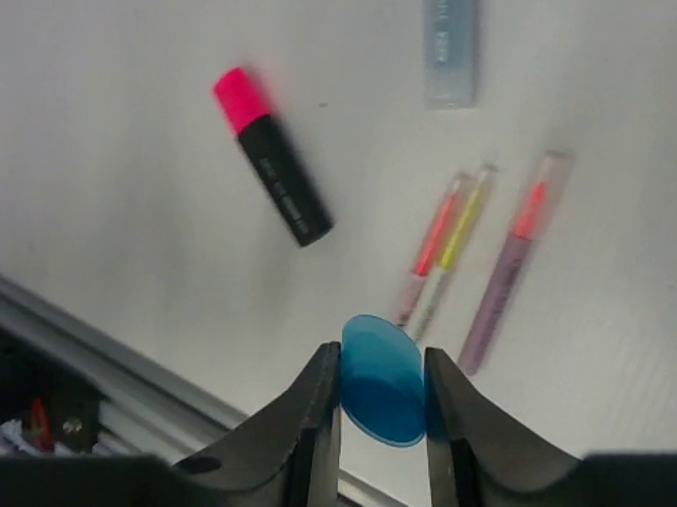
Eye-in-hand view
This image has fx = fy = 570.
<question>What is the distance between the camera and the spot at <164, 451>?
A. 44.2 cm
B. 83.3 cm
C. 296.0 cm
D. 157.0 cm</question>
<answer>A. 44.2 cm</answer>
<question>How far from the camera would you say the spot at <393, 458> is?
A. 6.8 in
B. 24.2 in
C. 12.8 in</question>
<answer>C. 12.8 in</answer>
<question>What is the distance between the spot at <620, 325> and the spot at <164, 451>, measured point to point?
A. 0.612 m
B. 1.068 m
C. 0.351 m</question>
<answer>C. 0.351 m</answer>
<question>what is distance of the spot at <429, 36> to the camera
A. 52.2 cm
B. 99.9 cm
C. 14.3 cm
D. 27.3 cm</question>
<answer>D. 27.3 cm</answer>
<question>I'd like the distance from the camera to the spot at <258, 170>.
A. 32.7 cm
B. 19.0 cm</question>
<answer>A. 32.7 cm</answer>
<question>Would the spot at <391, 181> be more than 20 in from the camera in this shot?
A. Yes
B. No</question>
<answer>B. No</answer>
